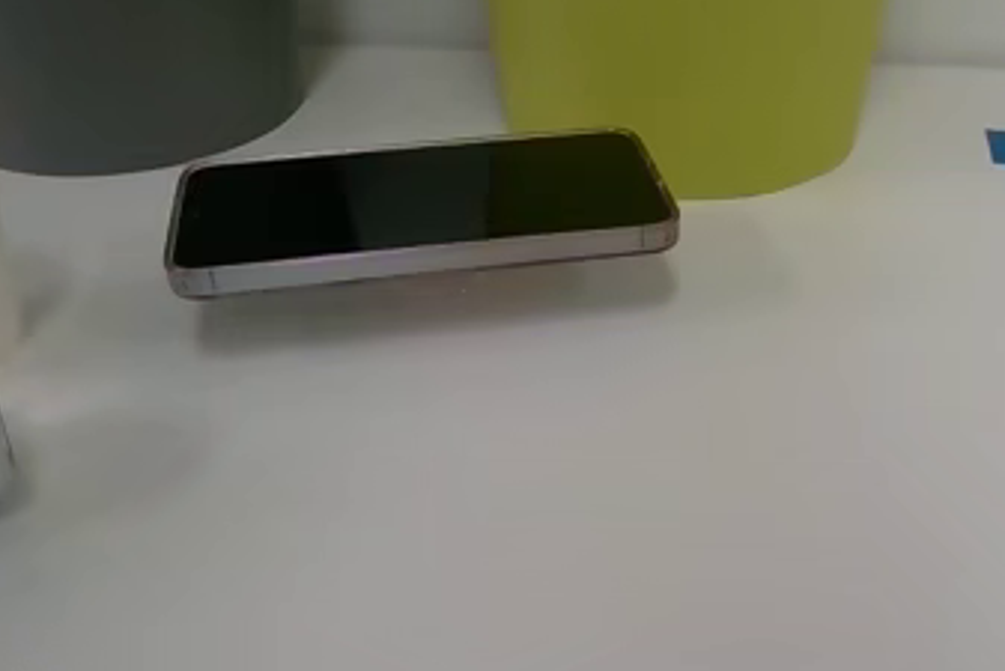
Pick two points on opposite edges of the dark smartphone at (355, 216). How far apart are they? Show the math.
Actual span ~ 16.1 cm
Edges: (167, 237), (662, 184)
Apparent span = sqrt((662 - 167)**2 + (237 - 184)**2) = 498 px
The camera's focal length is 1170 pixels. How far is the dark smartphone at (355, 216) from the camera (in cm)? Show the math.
Distance from the camera = focal length * actual span / apparent span = 1170 * 16.1 / 498 = 37.8 cm
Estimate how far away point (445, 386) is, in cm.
36.8
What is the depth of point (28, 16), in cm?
44.7
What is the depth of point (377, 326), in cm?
39.6
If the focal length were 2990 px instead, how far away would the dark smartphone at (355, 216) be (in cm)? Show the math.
Distance from the camera = focal length * actual span / apparent span = 2990 * 16.1 / 498 = 96.7 cm
